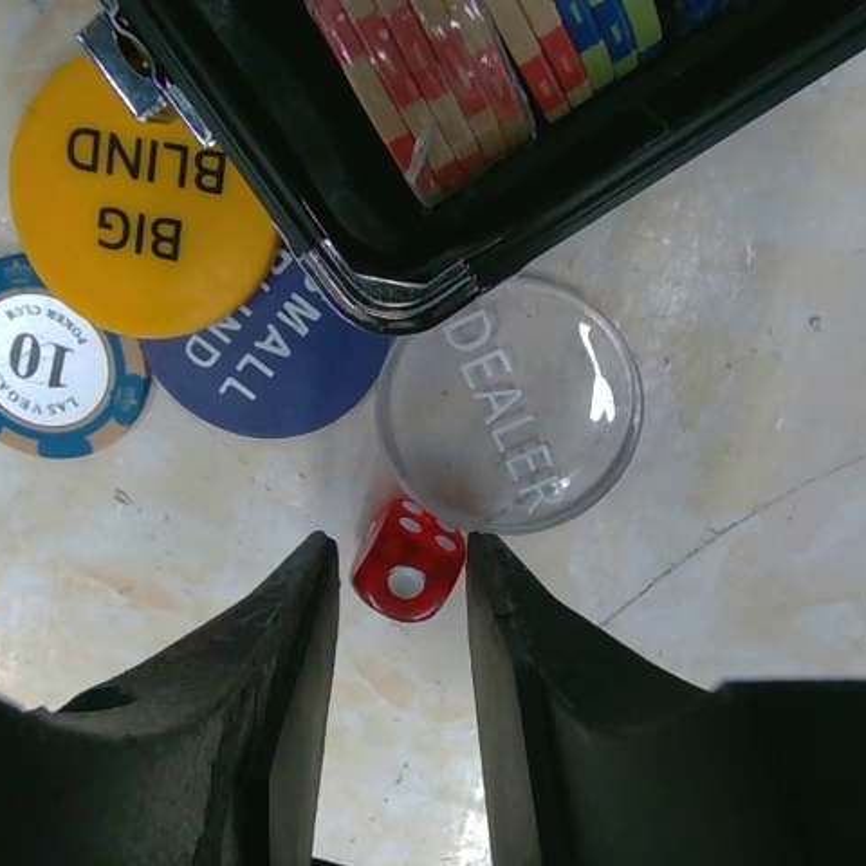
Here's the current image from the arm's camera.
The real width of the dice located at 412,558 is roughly 2.0 centimetres.
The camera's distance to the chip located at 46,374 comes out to 14.8 centimetres.
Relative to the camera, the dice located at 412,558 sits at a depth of 14.7 centimetres.
